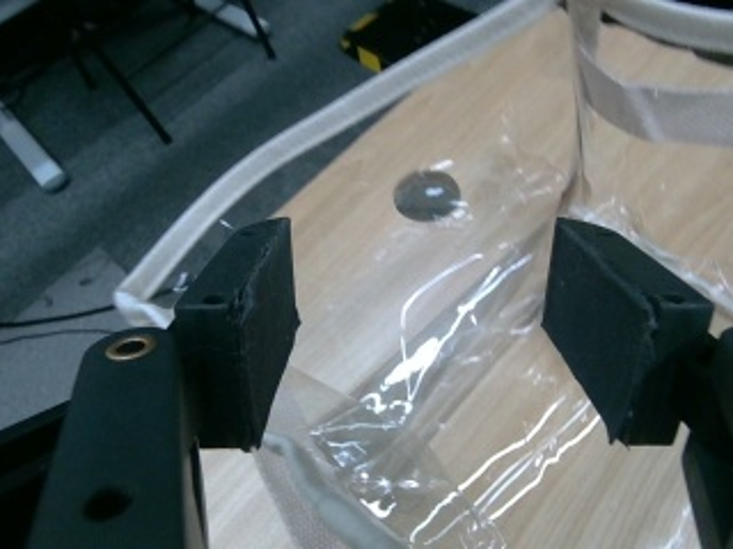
Q: Between the spot at pixel (14, 332) and the spot at pixel (610, 170), which is at greater depth?
A: The spot at pixel (14, 332).
Q: Between the spot at pixel (62, 298) and the spot at pixel (569, 417), which is at greater depth?
A: The spot at pixel (62, 298).
Q: Between the spot at pixel (399, 170) and the spot at pixel (434, 408), which is at greater depth?
A: The spot at pixel (399, 170).
